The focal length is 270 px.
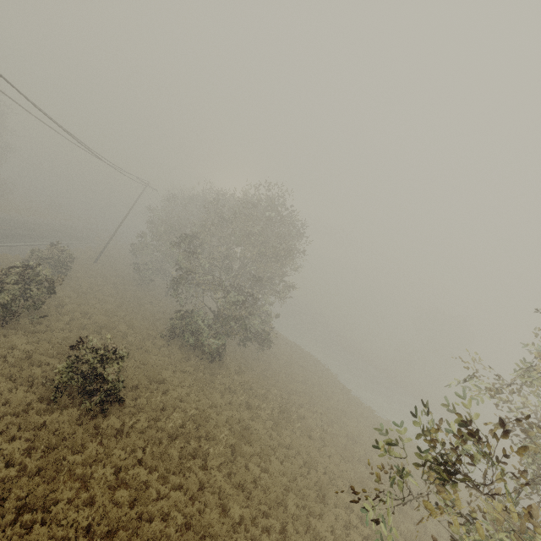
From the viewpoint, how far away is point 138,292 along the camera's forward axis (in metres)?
29.3

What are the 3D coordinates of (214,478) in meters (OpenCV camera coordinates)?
(-2.19, 8.13, 10.55)

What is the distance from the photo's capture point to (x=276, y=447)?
14445 mm

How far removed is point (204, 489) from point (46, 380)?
308 inches

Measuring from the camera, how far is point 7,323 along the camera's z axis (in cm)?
1379

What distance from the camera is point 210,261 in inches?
899

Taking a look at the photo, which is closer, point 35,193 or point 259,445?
point 259,445

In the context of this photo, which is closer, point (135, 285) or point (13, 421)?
point (13, 421)

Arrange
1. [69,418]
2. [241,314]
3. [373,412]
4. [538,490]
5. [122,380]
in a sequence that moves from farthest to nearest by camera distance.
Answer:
[373,412] → [241,314] → [122,380] → [69,418] → [538,490]

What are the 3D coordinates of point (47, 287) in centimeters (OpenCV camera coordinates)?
(-1319, 103, 1602)

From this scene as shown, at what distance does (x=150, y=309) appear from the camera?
26.5 metres

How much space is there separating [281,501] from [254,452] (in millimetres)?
2596

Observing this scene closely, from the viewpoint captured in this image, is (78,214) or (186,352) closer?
(186,352)

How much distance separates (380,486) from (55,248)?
28.9m

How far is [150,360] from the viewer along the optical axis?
56.3 feet

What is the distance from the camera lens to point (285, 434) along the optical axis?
16.0m

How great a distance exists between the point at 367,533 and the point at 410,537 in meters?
3.16

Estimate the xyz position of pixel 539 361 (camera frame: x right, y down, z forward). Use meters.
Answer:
(5.55, 1.87, 5.57)

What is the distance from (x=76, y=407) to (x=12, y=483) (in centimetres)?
338

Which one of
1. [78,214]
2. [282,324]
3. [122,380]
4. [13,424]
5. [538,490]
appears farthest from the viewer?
[78,214]
